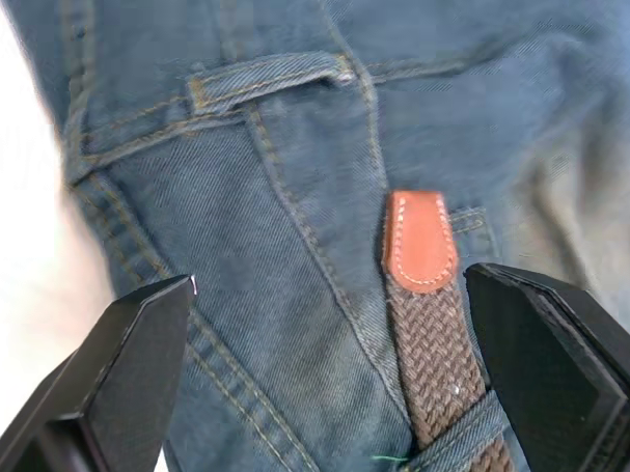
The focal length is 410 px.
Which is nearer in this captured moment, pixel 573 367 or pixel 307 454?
pixel 573 367

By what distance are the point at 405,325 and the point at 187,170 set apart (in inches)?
4.13

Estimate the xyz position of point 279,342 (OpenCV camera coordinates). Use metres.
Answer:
(-0.014, 0.041, 0.158)

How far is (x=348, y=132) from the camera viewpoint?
178mm

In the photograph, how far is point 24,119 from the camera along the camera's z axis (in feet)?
0.523

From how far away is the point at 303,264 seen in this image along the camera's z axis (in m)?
0.163

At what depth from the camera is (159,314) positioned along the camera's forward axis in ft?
0.261

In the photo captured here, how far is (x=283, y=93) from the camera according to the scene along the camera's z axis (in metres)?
0.172

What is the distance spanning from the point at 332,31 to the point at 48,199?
139 mm

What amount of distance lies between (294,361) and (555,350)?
0.108 metres

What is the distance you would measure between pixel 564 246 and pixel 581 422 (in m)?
0.163

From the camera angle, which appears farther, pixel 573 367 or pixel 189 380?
pixel 189 380

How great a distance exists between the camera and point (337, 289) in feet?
0.534

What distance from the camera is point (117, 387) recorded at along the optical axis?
0.065 m

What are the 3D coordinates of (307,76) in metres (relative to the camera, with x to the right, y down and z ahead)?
(-0.003, -0.067, 0.172)

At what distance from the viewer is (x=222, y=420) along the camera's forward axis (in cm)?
15.2

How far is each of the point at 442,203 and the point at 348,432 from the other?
10.2cm

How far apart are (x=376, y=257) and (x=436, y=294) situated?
2.9 centimetres

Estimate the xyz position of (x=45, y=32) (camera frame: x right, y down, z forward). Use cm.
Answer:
(-10.5, -8.0, 16.0)

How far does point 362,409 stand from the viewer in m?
0.157

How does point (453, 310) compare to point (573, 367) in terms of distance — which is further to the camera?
point (453, 310)
